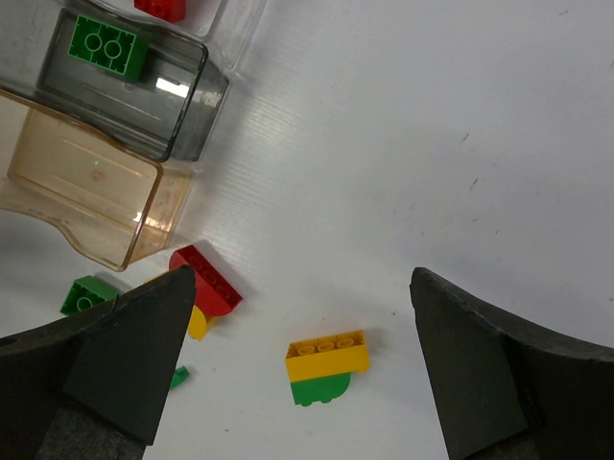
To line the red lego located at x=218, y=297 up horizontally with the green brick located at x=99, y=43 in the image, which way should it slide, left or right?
Left.

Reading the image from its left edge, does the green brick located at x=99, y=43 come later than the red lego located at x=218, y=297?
No.

